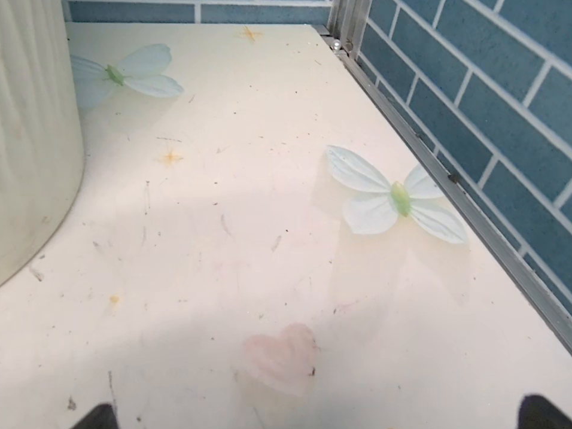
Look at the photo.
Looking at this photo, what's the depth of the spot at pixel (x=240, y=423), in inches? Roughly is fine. 7 in.
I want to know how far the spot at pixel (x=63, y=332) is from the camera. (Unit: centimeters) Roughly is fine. 20 cm.
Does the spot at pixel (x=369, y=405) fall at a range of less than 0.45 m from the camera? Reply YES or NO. YES.
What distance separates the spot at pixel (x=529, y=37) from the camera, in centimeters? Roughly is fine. 29 cm.
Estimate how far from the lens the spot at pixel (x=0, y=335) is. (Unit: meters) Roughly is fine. 0.19 m.
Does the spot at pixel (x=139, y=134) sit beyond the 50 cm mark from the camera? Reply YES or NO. NO.
